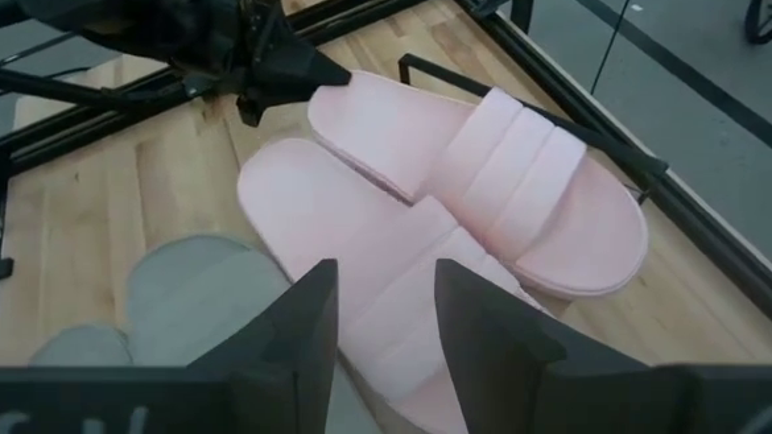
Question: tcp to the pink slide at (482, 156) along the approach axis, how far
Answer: 5.8 in

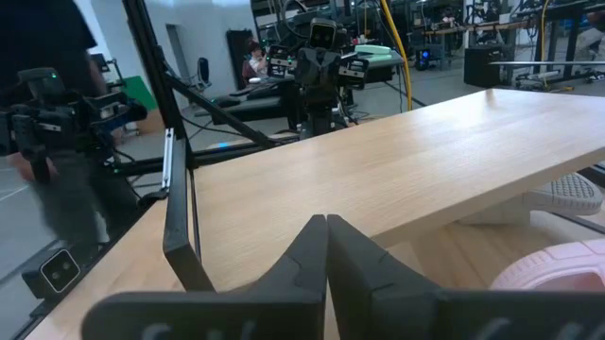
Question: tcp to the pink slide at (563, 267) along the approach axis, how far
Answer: 2.2 in

